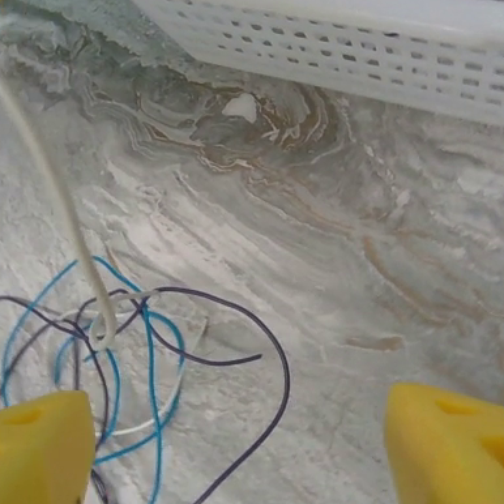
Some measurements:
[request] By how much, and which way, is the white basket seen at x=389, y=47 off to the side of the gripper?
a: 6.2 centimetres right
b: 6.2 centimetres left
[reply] a: 6.2 centimetres right
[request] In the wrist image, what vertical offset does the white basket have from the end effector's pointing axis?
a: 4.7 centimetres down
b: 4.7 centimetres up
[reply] b: 4.7 centimetres up
